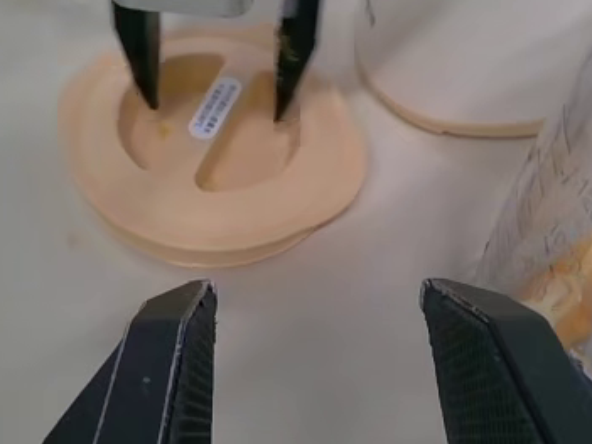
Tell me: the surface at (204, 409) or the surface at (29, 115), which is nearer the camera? The surface at (204, 409), by the look of it.
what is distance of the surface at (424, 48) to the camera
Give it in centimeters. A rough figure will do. Roughly 30 cm from the viewpoint.
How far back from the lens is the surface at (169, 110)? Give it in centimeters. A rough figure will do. That's 30 cm.
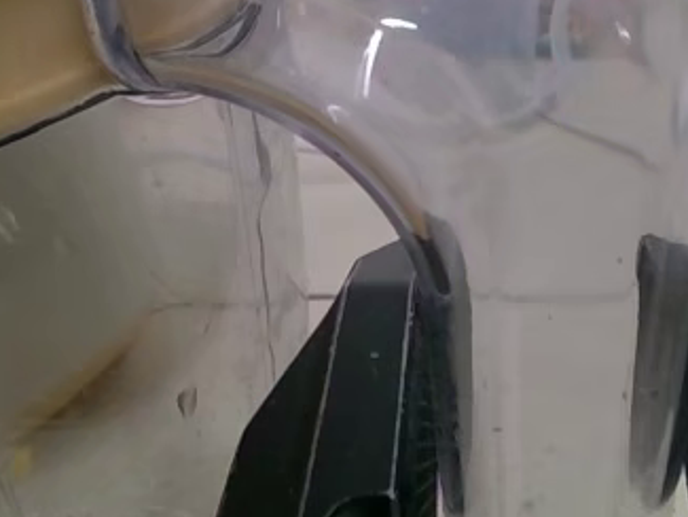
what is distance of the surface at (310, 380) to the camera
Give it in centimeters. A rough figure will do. Roughly 7 cm from the viewpoint.
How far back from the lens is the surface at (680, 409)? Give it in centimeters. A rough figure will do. That's 8 cm.
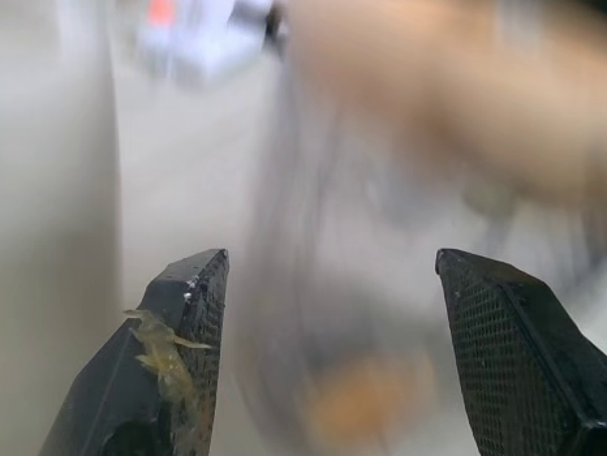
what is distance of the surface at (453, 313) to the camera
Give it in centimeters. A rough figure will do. Roughly 9 cm from the viewpoint.
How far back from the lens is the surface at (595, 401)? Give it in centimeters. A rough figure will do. That's 6 cm.
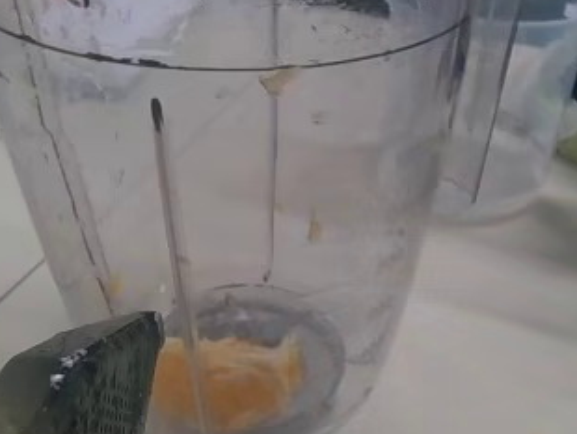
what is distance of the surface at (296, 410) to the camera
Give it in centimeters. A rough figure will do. Roughly 22 cm from the viewpoint.
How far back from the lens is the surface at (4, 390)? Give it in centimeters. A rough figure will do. That's 7 cm.
